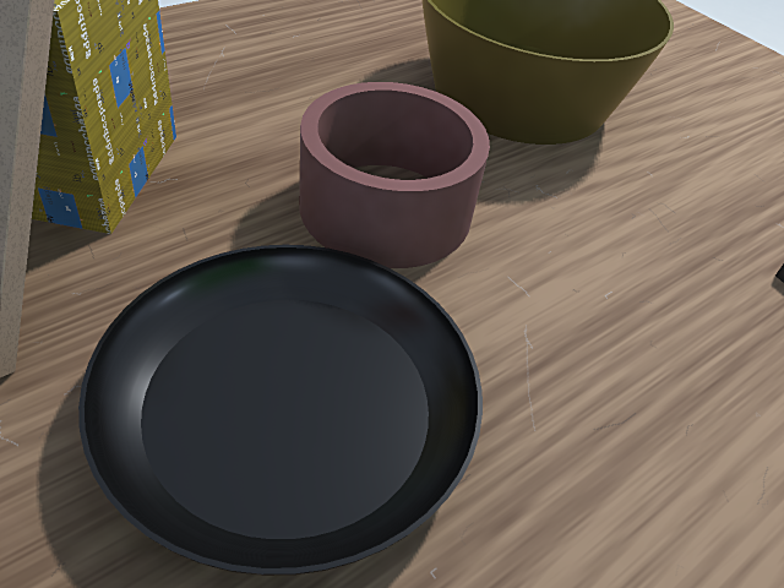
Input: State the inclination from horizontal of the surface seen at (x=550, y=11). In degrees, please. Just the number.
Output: 73
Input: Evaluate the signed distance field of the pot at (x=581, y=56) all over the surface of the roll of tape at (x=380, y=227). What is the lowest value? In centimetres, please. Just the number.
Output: 4.0
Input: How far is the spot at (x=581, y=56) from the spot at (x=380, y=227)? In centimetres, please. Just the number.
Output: 25.9
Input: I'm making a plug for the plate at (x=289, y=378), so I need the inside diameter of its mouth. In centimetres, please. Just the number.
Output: 14.6
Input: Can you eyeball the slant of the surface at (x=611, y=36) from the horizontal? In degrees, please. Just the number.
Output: 73
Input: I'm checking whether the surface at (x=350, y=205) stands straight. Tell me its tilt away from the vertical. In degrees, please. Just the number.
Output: 0
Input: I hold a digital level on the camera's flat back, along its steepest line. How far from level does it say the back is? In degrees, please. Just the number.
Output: 44
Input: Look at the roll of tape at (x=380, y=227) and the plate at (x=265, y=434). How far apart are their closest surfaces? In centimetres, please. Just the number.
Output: 1.6
